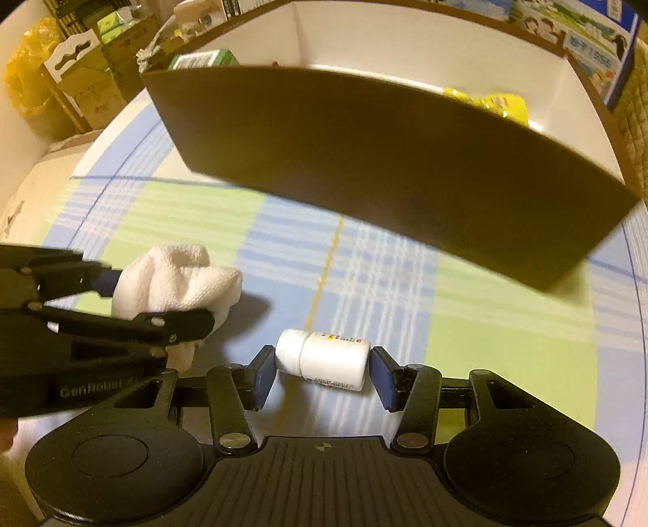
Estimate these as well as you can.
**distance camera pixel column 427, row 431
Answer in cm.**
approx. 6.0 centimeters

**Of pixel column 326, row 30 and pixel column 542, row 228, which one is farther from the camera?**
pixel column 326, row 30

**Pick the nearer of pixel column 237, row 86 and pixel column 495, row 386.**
pixel column 495, row 386

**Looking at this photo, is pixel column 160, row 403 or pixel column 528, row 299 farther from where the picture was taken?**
pixel column 528, row 299

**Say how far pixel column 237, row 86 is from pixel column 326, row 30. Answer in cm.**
approx. 25.1 centimeters

